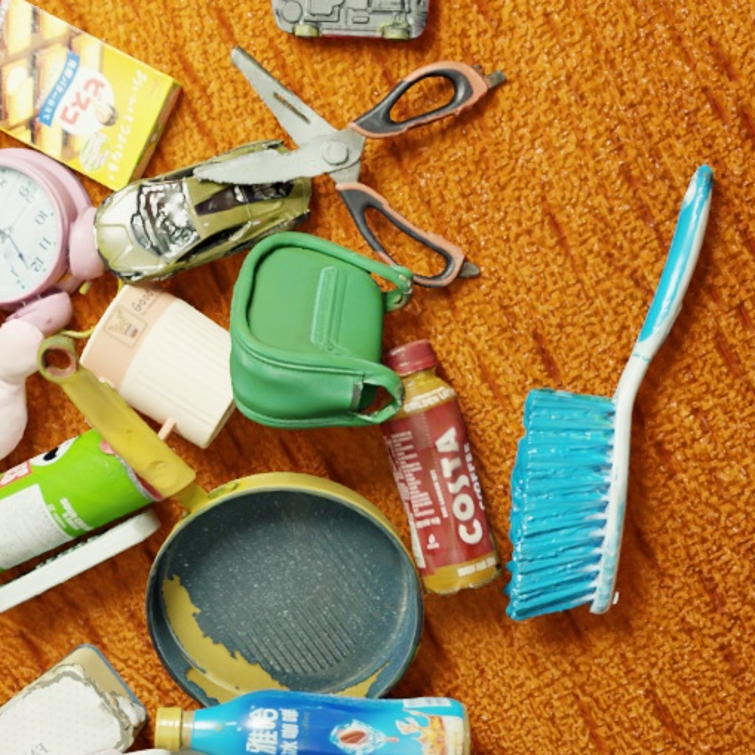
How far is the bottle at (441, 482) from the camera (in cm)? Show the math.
Endpoints: (402, 345), (465, 589)
Actual span ≈ 17.6 cm
Apparent span = sqrt((465 - 402)^2 + (589 - 345)^2) = 252 px
Focal length ≈ 1360 px
Depth = focal length * actual span / apparent span = 1360 * 17.6 / 252 = 95.0 cm
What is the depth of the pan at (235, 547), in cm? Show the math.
Endpoints: (37, 369), (418, 579)
Actual span ≈ 30.1 cm
Apparent span = sqrt((418 - 37)^2 + (579 - 369)^2) = 435 px
Depth = focal length * actual span / apparent span = 1360 * 30.1 / 435 = 94.1 cm
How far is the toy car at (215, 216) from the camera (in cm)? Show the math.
Endpoints: (99, 255), (311, 180)
Actual span ≈ 15.4 cm
Apparent span = sqrt((311 - 99)^2 + (255 - 180)^2) = 225 px
Depth = focal length * actual span / apparent span = 1360 * 15.4 / 225 = 93.1 cm
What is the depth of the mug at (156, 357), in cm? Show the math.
Endpoints: (101, 316), (233, 405)
Actual span ≈ 11.2 cm
Apparent span = sqrt((233 - 101)^2 + (405 - 316)^2) = 159 px
Depth = focal length * actual span / apparent span = 1360 * 11.2 / 159 = 95.8 cm
